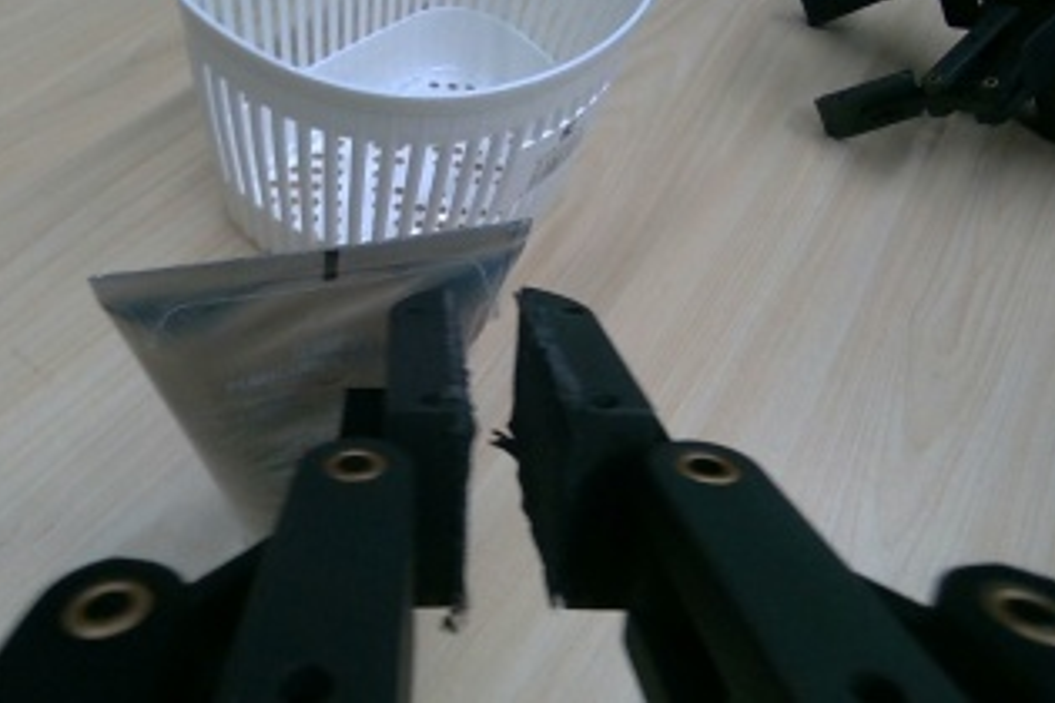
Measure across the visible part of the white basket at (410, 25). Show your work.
Actual size ≈ 12.3 cm
Edge pixels: (195, 75), (611, 75)
Size in pixels = 611 - 195 = 416 px
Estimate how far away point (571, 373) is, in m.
0.086
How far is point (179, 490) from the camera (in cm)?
22.3
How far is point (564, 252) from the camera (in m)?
0.295
